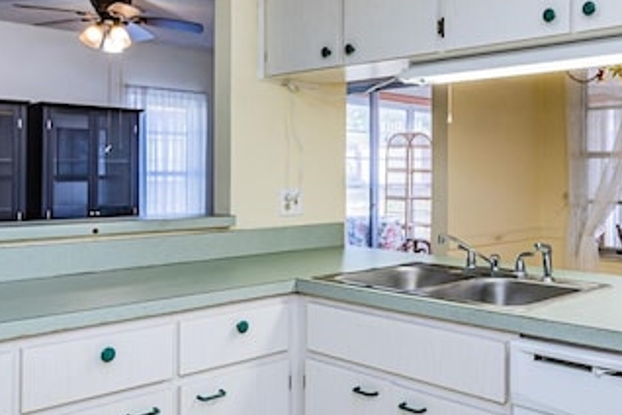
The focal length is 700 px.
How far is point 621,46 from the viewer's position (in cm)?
182

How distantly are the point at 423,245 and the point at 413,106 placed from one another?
6.66 feet

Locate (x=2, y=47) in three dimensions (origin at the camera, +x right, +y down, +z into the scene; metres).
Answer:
(-2.32, -1.23, 5.82)

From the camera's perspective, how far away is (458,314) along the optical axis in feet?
6.13

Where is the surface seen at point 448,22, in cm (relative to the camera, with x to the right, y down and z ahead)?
(45, -60, 222)

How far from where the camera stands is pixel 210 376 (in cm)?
219

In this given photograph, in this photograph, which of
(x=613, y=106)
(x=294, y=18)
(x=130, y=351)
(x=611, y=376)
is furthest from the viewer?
(x=613, y=106)

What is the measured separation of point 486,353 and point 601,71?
2862 mm

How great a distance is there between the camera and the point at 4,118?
17.6 feet

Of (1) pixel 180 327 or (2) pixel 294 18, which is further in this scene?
(2) pixel 294 18

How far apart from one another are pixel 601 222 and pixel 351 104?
3.06 metres

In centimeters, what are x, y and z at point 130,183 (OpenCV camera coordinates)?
(-140, -20, 592)

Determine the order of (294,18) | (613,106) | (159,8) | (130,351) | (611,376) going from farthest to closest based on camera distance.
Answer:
1. (159,8)
2. (613,106)
3. (294,18)
4. (130,351)
5. (611,376)

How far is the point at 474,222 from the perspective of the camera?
4348mm

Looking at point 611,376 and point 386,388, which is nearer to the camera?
point 611,376

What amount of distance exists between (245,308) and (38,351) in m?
0.60

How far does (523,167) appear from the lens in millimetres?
4655

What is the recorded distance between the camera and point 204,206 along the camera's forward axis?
22.9ft

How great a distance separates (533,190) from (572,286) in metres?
2.76

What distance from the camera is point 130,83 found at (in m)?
6.40

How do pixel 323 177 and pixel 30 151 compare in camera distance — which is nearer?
pixel 323 177

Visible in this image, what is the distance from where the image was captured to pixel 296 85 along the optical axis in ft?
10.5

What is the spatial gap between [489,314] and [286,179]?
159 cm
